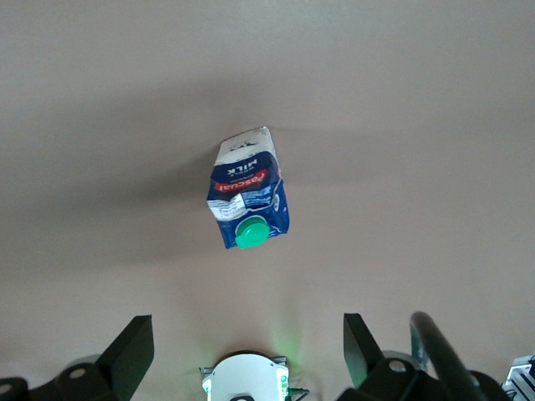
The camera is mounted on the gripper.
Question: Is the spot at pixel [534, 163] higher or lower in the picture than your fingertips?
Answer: The spot at pixel [534, 163] is higher in the picture.

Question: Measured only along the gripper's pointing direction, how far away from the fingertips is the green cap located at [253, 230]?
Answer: Something like 6.1in.

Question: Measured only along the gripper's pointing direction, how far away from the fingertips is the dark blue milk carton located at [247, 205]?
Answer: Something like 5.9in.

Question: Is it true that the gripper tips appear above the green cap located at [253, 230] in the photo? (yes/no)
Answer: No.

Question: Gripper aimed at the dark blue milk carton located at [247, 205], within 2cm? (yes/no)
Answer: No.

